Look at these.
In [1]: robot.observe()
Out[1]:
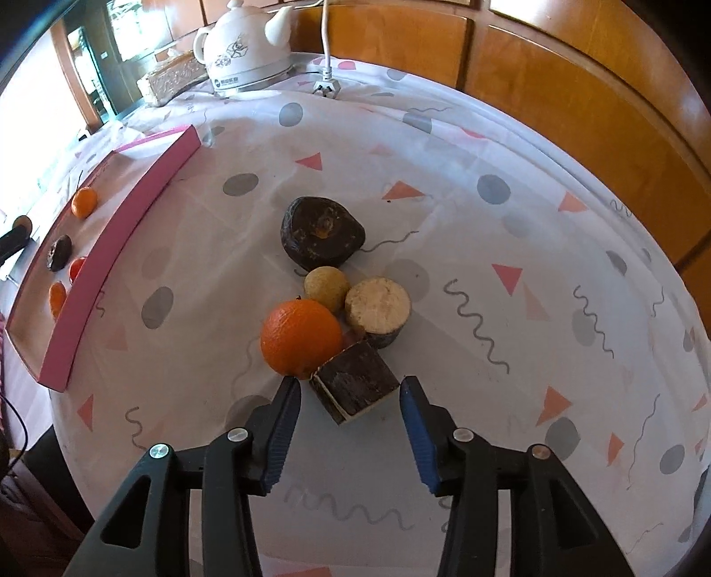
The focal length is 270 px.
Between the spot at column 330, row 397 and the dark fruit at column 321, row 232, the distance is 9.5 cm.
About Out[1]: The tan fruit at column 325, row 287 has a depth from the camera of 14.4 cm.
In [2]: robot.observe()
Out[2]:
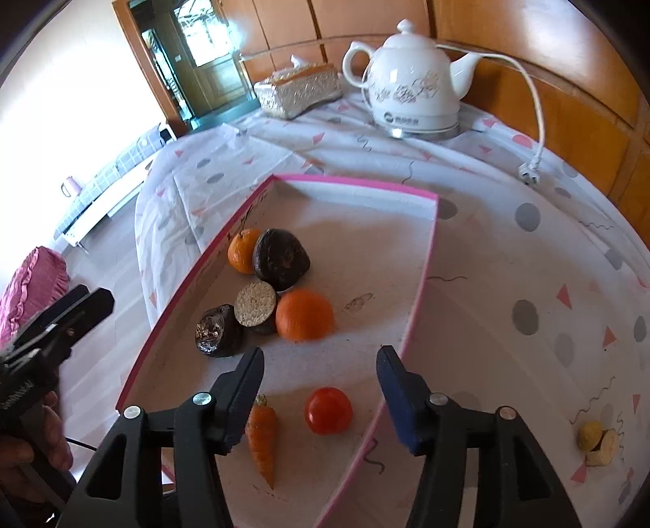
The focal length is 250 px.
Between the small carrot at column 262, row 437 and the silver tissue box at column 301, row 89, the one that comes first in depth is the small carrot.
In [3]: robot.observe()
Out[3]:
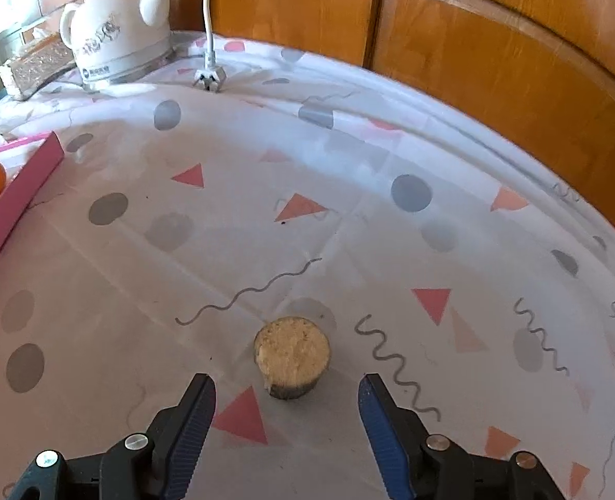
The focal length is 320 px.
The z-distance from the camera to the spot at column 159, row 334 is 14.7 cm.
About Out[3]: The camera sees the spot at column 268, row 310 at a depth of 16.5 cm.
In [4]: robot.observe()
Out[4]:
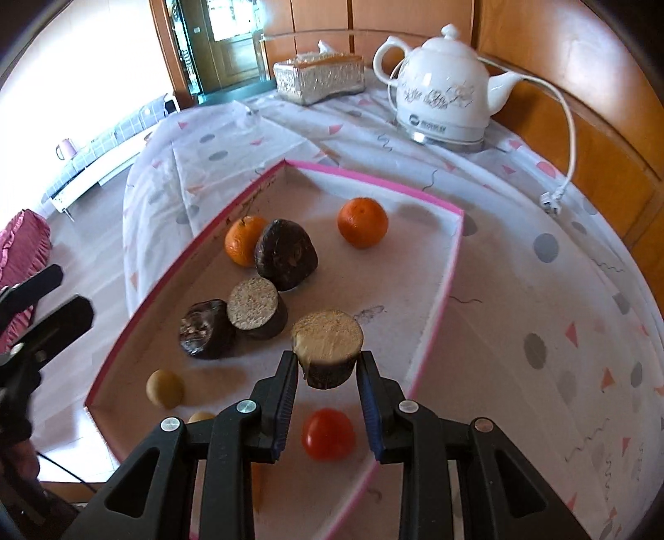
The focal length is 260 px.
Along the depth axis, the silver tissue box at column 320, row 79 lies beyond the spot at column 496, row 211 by 17.1 cm.
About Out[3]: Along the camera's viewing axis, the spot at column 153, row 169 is 22.3 cm out.
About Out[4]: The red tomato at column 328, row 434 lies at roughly 11.6 cm from the camera.
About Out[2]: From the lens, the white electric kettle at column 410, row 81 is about 24.2 cm away.
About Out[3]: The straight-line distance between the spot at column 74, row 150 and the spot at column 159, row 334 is 23.0 cm.
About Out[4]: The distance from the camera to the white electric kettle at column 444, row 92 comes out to 23.1 cm.
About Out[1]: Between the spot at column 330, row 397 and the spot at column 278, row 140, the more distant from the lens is the spot at column 278, row 140.
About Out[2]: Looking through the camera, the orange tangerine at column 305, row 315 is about 15.9 cm away.
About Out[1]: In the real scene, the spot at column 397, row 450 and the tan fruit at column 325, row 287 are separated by 9.3 cm, point to point.
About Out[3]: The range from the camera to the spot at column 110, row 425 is 11.3 cm.
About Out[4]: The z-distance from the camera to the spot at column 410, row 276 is 18.9 cm.
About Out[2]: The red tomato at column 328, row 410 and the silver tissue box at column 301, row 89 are 57.2 cm apart.
